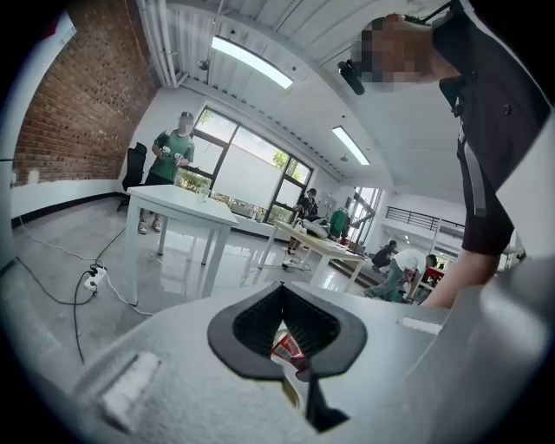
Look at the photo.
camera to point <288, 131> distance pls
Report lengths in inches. 119.3 in
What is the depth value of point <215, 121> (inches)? 98.6 in
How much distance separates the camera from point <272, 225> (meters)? 3.843 m
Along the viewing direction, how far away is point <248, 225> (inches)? 133.8 in
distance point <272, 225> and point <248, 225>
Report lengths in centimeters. 76.4 cm
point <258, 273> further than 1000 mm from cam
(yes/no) yes
